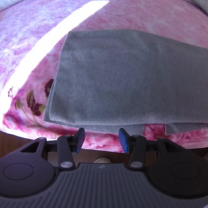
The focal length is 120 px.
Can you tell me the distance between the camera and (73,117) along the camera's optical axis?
21.1 centimetres

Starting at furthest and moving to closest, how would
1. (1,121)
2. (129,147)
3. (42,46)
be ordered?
(42,46), (1,121), (129,147)

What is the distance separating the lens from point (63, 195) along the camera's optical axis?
0.039 metres

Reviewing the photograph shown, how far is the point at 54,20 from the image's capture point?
352 mm

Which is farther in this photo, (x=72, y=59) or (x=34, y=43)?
(x=34, y=43)

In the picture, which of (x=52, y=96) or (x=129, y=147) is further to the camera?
(x=52, y=96)

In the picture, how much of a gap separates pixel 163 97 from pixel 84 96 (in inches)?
5.88

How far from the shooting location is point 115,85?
0.731 ft

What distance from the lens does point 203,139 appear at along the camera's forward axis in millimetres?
208

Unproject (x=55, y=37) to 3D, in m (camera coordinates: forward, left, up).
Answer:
(0.314, 0.151, 0.208)

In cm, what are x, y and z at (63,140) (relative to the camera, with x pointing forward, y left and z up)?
(9.2, 3.3, -3.0)

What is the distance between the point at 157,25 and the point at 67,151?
44.7 centimetres

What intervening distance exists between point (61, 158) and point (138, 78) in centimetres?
20.0

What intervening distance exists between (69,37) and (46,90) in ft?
0.492

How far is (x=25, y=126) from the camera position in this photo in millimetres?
234

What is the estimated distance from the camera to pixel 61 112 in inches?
8.44

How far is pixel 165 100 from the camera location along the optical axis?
21.0 cm
